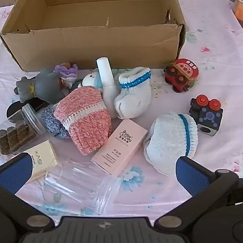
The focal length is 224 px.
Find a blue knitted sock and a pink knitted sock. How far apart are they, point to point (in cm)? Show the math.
Blue knitted sock: at (54, 123), depth ~ 31.1 cm
Pink knitted sock: at (84, 119), depth ~ 28.9 cm
Offset across the image ~ 4.5 cm
Depth offset = 31.1 - 28.9 = 2.2 cm
Distance = sqrt(offset across the image**2 + depth offset**2) = sqrt(4.5**2 + 2.2**2) = 5.0 cm
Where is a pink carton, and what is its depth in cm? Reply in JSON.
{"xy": [119, 147], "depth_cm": 29.7}
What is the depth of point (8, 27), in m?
0.347
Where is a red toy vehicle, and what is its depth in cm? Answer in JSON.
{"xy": [181, 75], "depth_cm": 34.1}
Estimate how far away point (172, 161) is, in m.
0.274
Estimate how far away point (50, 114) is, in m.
0.318
